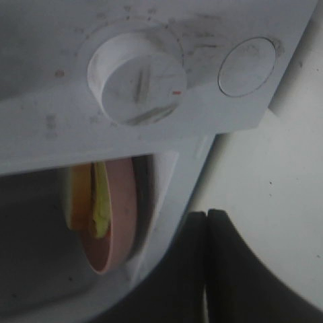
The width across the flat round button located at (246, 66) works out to 3.5 cm.
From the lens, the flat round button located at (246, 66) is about 17.6 cm away.
